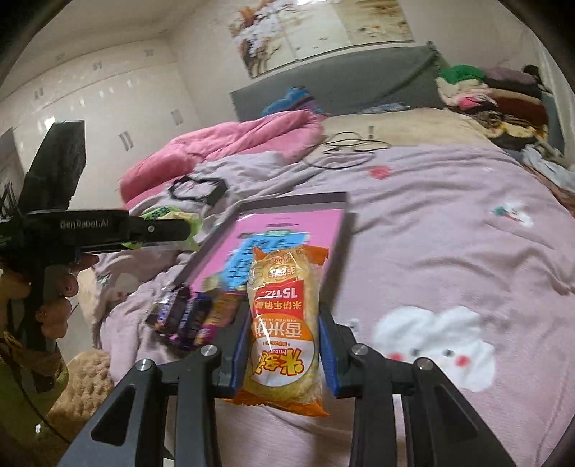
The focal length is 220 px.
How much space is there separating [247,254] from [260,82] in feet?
7.643

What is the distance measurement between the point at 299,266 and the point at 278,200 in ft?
1.024

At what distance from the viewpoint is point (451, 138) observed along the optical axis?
1.812 ft

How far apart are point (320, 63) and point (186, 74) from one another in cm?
190.1

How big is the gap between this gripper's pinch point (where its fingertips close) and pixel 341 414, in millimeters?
105

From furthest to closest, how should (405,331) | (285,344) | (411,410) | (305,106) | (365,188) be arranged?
(305,106), (365,188), (405,331), (285,344), (411,410)

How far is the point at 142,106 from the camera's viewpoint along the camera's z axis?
1.754 metres

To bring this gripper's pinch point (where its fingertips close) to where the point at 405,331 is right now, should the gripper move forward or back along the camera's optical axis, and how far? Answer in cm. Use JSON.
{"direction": "forward", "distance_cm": 4.0}

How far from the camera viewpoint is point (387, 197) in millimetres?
347

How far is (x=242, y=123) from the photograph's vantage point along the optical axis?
0.993 meters

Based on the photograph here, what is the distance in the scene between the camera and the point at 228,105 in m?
2.248

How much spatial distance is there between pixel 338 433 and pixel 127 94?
3.023 meters

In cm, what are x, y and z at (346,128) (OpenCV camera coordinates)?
(33.6, -67.4, 104.7)

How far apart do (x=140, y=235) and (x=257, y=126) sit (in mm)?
999

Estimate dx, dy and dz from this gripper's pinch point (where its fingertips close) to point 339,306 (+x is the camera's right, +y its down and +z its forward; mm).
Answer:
(57, 22, 97)

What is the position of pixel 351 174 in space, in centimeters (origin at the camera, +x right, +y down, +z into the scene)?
(15.4, -17.7, 47.4)

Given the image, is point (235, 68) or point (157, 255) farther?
point (235, 68)

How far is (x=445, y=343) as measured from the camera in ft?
0.474

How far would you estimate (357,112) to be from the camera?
1.581 meters

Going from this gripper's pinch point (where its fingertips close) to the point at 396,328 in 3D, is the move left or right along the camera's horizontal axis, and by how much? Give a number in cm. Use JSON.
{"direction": "right", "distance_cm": 10.1}

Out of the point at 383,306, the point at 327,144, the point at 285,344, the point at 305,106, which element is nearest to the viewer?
the point at 285,344

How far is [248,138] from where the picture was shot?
0.876 meters

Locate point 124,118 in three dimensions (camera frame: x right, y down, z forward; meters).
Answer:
(-1.765, -1.459, 1.599)

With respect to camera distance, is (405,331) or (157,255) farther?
(157,255)

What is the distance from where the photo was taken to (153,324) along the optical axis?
0.863ft

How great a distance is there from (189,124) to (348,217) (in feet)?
9.742

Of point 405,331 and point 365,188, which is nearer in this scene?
point 405,331
